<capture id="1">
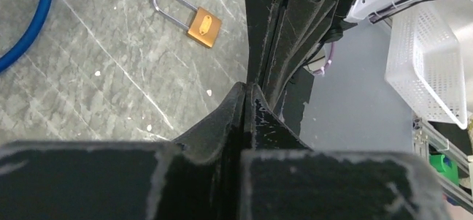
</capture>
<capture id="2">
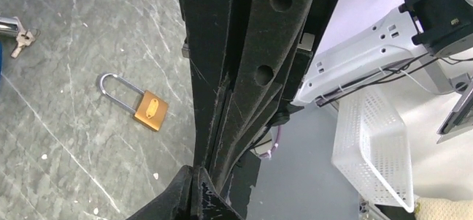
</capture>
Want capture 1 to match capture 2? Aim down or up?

Up

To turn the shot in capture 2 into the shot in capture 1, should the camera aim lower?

Yes

